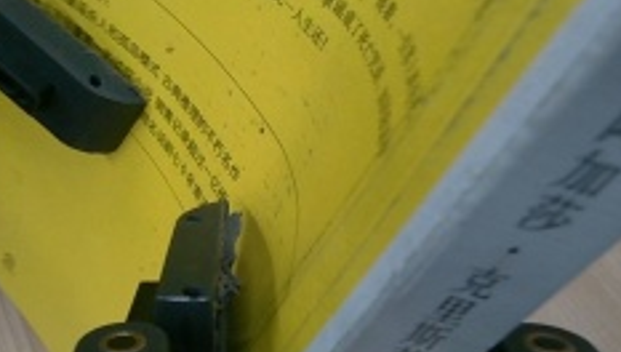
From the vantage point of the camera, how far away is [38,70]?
12.2cm

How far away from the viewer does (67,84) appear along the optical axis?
121 mm

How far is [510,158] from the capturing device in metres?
0.05

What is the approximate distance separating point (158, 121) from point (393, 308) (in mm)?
89

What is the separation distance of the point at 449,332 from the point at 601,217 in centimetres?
1.9

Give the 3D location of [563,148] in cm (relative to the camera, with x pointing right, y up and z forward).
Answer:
(1.9, 0.2, 4.6)

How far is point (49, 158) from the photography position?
0.17 metres

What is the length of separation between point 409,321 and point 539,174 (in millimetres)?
20

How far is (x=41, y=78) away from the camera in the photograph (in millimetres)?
122

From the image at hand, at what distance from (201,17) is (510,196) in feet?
0.28

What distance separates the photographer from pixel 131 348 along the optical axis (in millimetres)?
66

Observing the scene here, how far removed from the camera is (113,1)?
0.428ft

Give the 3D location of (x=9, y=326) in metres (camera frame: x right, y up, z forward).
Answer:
(-0.124, -0.062, 0.223)

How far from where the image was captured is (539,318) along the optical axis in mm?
215

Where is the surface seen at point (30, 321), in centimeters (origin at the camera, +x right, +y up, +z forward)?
(-11.2, -5.8, 21.8)

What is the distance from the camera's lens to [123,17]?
0.13 meters
